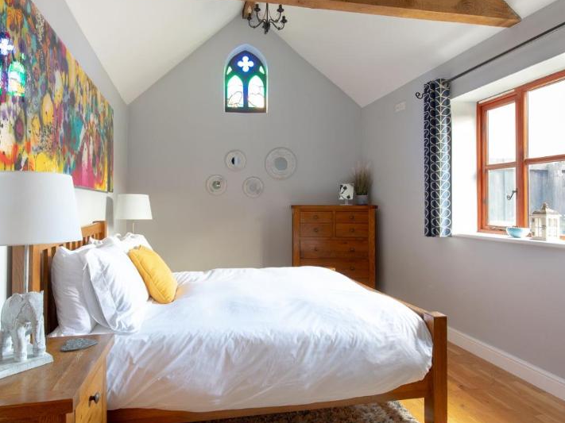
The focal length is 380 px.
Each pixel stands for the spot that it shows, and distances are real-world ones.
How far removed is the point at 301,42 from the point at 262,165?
5.18 ft

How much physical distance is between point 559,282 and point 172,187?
376 cm

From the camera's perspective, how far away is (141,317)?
183cm

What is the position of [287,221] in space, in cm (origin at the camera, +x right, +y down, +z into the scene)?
(5, 11, 486)

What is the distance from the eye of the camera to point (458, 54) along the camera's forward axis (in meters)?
3.41

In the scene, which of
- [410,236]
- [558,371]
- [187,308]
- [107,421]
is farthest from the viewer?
[410,236]

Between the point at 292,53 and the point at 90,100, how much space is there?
2.99 meters

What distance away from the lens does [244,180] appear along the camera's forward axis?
473 centimetres

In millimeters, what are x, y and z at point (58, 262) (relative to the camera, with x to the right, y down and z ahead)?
(-1040, 234, 1689)

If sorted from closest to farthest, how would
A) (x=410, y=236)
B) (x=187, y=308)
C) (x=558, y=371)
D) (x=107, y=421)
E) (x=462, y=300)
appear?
(x=107, y=421), (x=187, y=308), (x=558, y=371), (x=462, y=300), (x=410, y=236)

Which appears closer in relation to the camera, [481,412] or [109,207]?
[481,412]

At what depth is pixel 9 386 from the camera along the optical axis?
106 cm

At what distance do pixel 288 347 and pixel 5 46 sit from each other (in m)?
1.70

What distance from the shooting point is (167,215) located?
454cm

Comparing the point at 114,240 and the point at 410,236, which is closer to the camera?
the point at 114,240

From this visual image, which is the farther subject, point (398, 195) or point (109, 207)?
point (398, 195)

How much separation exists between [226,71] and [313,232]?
7.52 ft

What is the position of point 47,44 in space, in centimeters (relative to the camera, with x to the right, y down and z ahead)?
(-115, -81, 173)

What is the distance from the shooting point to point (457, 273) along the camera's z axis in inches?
136

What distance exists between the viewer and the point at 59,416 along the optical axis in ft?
3.35

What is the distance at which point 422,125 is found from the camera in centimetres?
383

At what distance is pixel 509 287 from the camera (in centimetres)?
295

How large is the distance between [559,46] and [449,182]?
4.26ft
